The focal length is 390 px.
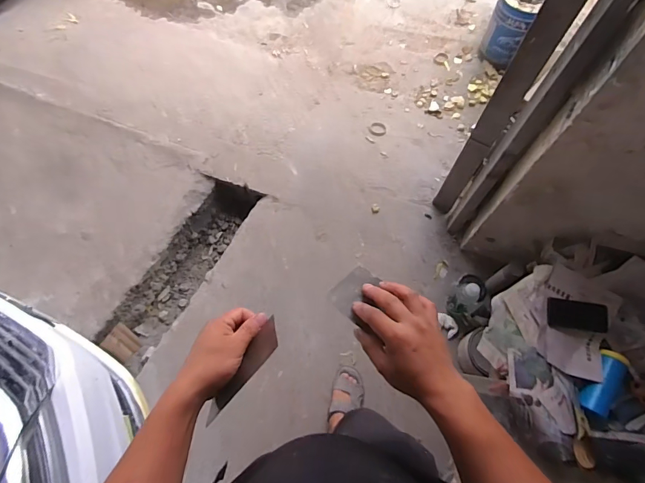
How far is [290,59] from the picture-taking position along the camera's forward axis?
2.230 metres

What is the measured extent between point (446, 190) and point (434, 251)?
0.818 feet

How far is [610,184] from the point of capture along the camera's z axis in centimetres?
97.3

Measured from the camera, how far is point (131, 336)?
64.07 inches

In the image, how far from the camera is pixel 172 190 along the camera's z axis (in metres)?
1.665

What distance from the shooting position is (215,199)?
1.754 meters

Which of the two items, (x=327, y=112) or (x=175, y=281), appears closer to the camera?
(x=175, y=281)

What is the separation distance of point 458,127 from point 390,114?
0.352 m

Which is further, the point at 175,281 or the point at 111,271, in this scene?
the point at 175,281

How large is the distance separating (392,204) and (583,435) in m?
0.979

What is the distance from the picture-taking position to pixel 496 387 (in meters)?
1.081

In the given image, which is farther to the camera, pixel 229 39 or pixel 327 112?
pixel 229 39

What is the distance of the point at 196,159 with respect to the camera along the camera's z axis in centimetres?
173.5

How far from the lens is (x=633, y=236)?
112.7 cm

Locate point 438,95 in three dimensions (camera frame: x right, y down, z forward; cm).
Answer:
(63.9, -80.7, 213.2)

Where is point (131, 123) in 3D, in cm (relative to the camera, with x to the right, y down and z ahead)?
(-88.6, -54.9, 177.3)

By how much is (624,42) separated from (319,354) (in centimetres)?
117.8

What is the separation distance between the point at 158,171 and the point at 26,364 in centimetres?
101.4

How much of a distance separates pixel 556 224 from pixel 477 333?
1.377 feet

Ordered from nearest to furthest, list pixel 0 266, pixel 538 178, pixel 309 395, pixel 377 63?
pixel 538 178
pixel 309 395
pixel 0 266
pixel 377 63

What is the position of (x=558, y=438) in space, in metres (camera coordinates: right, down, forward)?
(0.563, 0.469, 0.984)

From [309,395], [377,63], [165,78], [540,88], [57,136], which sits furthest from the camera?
[377,63]

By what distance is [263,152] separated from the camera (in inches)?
69.18
